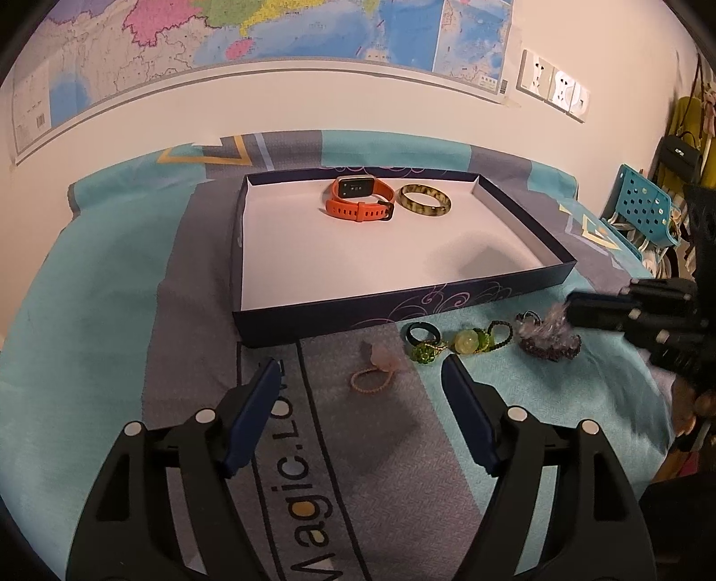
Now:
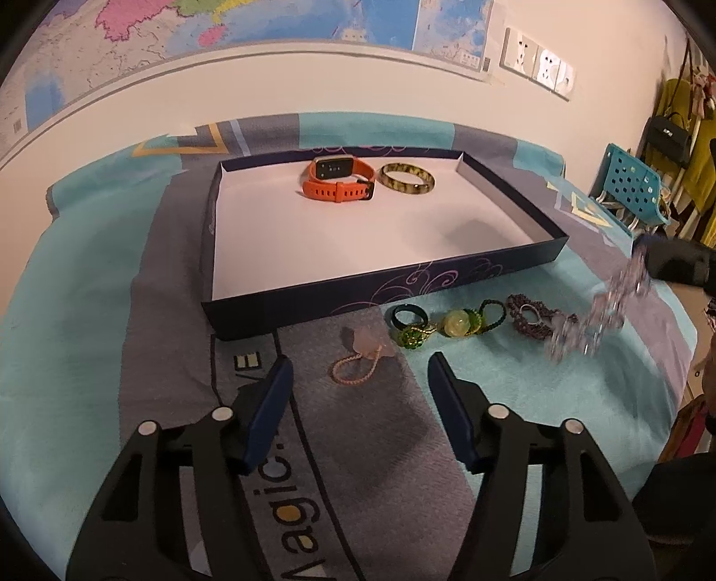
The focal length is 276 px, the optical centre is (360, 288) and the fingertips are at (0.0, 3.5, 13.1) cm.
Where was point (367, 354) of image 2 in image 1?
[383, 367]
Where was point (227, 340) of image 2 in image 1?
[252, 348]
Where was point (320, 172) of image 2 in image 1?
[342, 191]
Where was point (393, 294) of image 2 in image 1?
[409, 313]
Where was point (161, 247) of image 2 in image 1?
[187, 255]
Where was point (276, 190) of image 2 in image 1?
[299, 207]
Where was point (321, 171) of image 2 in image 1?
[343, 190]
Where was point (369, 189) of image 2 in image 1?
[389, 210]
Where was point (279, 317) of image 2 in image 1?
[303, 329]
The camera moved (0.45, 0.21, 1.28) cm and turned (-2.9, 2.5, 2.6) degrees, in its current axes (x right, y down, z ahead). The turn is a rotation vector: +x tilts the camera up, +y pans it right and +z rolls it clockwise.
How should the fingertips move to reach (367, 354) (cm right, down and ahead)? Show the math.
In image 1: (383, 367)
Lens distortion: small
With the camera's turn undone = (383, 367) rotated by (2.9, -2.5, -2.6) degrees = (374, 351)
Shift in x = 374 − 367 = 7 px, too small to triangulate
Depth by eye ≈ 14.4 cm
Right of the camera = (x − centre x) × depth / focal length = (367 − 360) × 14.4 / 276 = 0.4 cm
Down from the camera = (y − centre y) × depth / focal length = (354 − 288) × 14.4 / 276 = 3.4 cm
Offset = (right, down, depth) − fingertips = (0.4, 3.4, 14.4) − (0.0, 3.5, 13.1) = (0.4, -0.1, 1.3) cm
Would the fingertips close on that exact spot? maybe
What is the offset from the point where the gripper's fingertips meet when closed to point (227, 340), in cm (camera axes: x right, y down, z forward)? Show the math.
In image 1: (252, 348)
Lens distortion: too large to triangulate
Depth by eye ≈ 13.7 cm
Right of the camera ≈ -7.3 cm
Down from the camera ≈ 2.9 cm
Offset = (right, down, depth) − fingertips = (-7.3, 2.9, 13.7) − (0.0, 3.5, 13.1) = (-7.3, -0.6, 0.6) cm
Would the fingertips close on that exact spot? no
